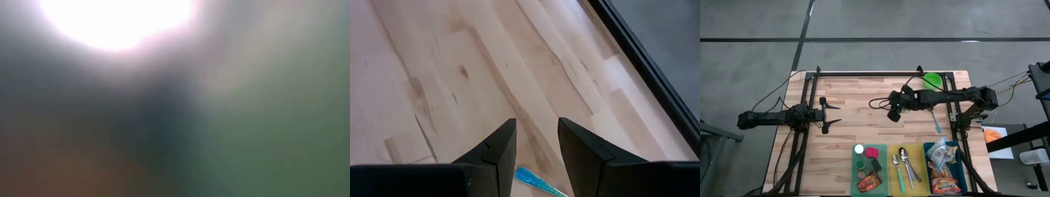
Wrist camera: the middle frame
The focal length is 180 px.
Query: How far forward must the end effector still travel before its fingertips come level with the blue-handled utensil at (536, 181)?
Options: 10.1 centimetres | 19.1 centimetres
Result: 10.1 centimetres
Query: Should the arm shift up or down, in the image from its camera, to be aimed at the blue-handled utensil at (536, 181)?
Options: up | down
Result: down
